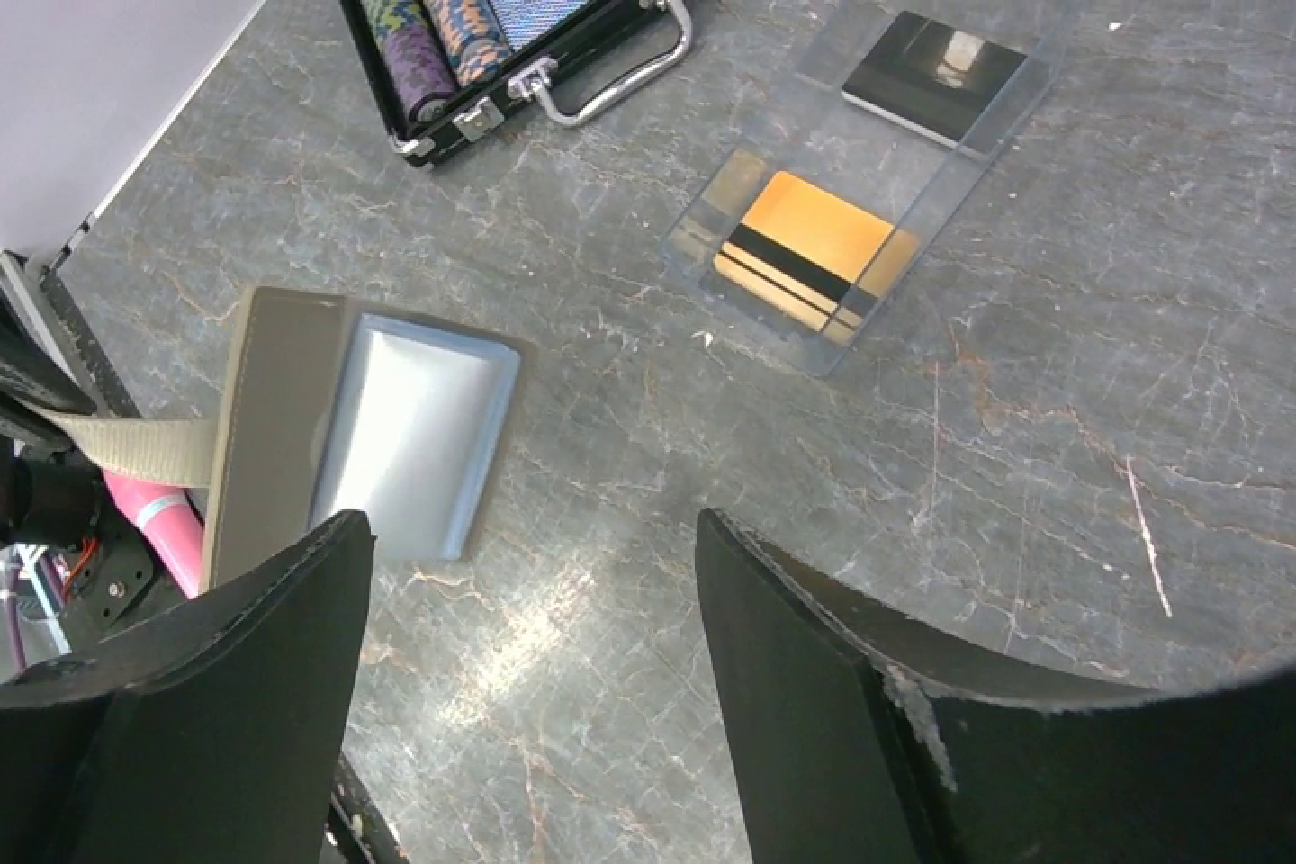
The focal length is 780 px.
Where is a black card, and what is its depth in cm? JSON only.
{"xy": [933, 72], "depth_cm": 40.6}
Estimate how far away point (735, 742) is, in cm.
12.1
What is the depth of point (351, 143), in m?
0.585
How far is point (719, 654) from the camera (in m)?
0.130
